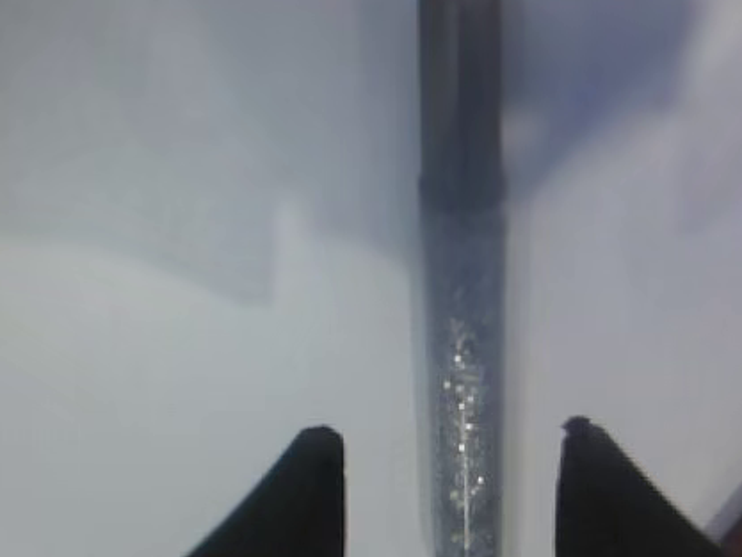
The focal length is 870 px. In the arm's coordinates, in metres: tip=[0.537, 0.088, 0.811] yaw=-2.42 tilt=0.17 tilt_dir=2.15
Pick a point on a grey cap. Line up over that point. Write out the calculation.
Grey cap: at (461, 91)
Going straight down, the gripper lands at: (457, 327)
Error right in the picture ~ 0.000 m
Error up in the picture ~ 0.043 m
Picture right, in the arm's axes = (cos(yaw), sin(yaw)) = (cos(-2.42), sin(-2.42)) = (-0.751, -0.661)
Picture up, in the arm's axes = (-sin(yaw), cos(yaw)) = (0.661, -0.751)
Move = error right * picture right + error up * picture up = 0.000 * (-0.751, -0.661) + 0.043 * (0.661, -0.751) = (0.028, -0.032) m
New position = tip + move = (0.537, 0.088) + (0.028, -0.032) = (0.565, 0.056) m
Distance to move = sqrt(0.028**2 + (-0.032)**2) = 0.043 m
Lined up before moving (within 0.02 m)? 0.043 >= 0.02, so no
